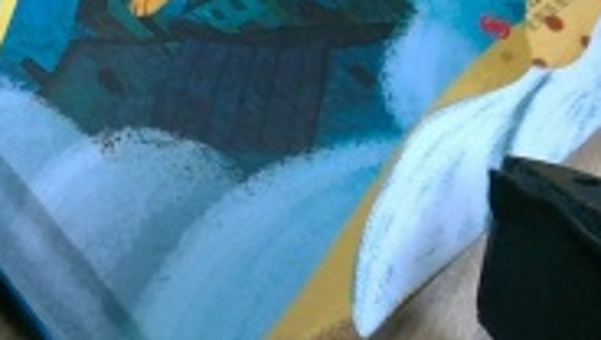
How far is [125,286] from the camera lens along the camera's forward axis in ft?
0.310

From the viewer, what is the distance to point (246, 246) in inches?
4.01

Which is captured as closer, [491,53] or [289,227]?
[289,227]

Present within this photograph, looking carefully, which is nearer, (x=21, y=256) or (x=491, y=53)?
(x=21, y=256)

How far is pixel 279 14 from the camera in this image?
0.124m

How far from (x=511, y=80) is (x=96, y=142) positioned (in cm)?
7.3

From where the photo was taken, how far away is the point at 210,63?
0.115m

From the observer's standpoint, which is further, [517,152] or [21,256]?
[517,152]

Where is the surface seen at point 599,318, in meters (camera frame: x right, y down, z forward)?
(0.031, 0.016, 0.081)

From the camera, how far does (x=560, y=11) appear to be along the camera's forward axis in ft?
0.474

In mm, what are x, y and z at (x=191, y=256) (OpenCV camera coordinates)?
(-16, 12, 99)

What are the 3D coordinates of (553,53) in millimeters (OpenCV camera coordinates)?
(44, -20, 138)

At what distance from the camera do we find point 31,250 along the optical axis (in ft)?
0.305

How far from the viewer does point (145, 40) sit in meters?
0.113

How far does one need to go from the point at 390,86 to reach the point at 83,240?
0.057 meters

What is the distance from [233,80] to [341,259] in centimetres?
3.3

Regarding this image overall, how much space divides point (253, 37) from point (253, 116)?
0.052 feet

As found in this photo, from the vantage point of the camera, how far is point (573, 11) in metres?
0.145

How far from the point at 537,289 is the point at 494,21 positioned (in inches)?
2.50

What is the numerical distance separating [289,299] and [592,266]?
0.038m

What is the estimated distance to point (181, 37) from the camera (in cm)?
11.6
